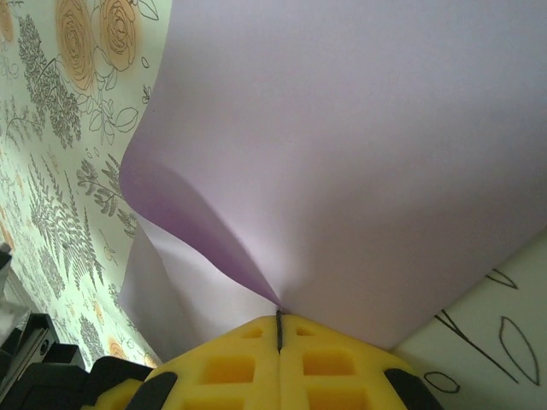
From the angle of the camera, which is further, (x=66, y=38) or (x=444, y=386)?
(x=66, y=38)

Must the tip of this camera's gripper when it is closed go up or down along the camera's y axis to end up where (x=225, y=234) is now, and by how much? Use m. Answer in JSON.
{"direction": "up", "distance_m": 0.027}

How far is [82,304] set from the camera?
252 millimetres

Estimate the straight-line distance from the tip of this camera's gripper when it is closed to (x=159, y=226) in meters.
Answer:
0.061

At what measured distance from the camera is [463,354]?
0.061 m

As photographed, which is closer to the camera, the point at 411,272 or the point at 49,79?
the point at 411,272

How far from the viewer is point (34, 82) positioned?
192mm

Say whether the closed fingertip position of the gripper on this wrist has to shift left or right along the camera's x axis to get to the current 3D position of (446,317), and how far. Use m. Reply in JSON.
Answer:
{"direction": "right", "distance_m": 0.030}

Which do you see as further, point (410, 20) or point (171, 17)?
point (171, 17)

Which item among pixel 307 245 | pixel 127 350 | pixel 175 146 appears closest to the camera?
pixel 307 245

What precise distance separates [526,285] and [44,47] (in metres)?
0.214

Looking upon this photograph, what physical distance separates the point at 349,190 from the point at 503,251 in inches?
1.12

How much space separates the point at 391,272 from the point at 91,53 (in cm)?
13.8

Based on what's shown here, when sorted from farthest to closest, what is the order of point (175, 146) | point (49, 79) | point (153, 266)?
point (49, 79) > point (153, 266) > point (175, 146)

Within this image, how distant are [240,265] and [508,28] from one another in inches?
3.16

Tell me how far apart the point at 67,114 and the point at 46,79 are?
2.9 cm

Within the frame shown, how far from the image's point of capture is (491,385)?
0.059m

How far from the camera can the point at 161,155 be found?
0.113 m

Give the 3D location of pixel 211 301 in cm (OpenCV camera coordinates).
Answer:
(-2.2, 3.3, 11.4)

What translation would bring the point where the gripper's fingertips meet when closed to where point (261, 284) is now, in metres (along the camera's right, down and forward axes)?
(-0.005, -0.013, 0.001)

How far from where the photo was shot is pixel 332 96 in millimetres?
65

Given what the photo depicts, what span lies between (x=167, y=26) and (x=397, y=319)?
0.098 meters

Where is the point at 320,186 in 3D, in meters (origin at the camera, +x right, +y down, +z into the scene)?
(0.010, -0.004, 0.073)

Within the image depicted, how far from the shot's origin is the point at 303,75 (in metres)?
0.069

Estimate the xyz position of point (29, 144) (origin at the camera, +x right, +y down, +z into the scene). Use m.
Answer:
(-0.177, -0.043, 0.237)

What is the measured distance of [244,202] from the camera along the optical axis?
0.300ft

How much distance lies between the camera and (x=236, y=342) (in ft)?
0.241
